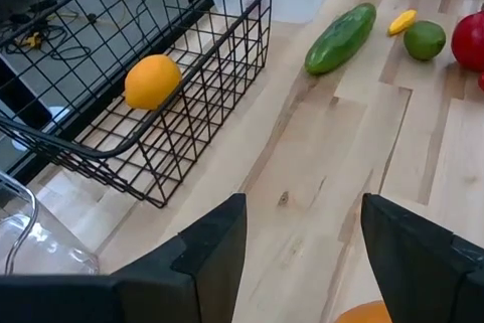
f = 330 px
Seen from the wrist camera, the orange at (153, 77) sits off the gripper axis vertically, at 0.5 cm up.
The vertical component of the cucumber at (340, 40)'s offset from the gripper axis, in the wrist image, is 4.5 cm up.
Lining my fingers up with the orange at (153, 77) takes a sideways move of 15.5 cm to the left.
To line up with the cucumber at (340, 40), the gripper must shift right.
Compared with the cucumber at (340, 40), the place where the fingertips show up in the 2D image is lower.
